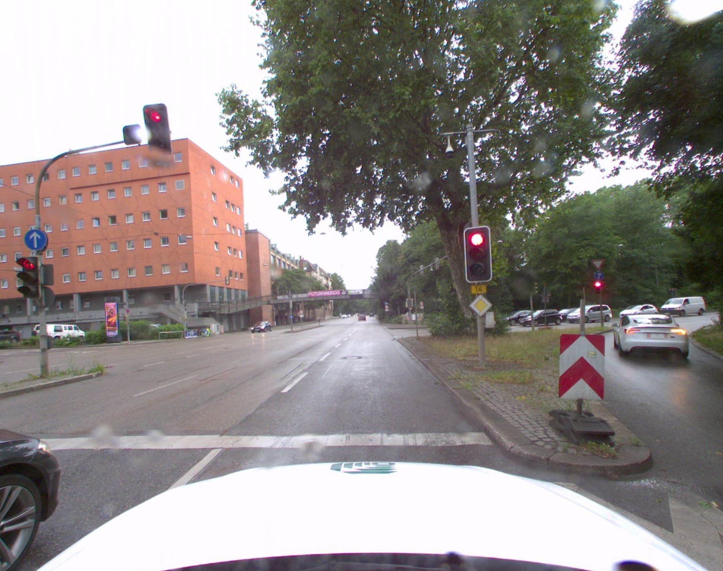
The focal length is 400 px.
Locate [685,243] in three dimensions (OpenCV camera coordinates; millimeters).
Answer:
(18189, -2274, 22736)

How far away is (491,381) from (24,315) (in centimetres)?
8017

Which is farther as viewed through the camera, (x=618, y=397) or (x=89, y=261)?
(x=89, y=261)

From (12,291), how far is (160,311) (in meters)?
27.6

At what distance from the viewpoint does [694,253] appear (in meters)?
21.6

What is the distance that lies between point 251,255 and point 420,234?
120ft

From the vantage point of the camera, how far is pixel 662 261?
55355mm

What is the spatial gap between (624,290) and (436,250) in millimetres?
29079

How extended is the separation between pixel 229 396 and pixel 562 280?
196ft

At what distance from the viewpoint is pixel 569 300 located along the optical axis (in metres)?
58.0

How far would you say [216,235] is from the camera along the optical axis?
208 ft

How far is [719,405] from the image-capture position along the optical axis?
661cm

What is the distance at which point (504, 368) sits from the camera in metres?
9.23

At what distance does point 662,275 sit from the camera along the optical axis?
58.4 m

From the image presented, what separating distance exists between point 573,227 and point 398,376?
181 feet

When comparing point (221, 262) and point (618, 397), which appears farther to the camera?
point (221, 262)

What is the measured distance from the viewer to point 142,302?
6064 cm

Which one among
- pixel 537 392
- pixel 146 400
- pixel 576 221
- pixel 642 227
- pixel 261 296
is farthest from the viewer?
pixel 261 296

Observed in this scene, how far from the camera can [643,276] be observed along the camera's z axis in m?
58.4

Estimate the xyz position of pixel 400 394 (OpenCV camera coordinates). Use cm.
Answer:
(73, 205, 741)

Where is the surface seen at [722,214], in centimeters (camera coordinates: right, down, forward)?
(1447, -277, 1632)

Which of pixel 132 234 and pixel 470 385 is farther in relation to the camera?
pixel 132 234

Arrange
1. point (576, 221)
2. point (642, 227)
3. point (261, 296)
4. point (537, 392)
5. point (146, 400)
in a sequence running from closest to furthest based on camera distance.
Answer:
point (537, 392) < point (146, 400) < point (642, 227) < point (576, 221) < point (261, 296)
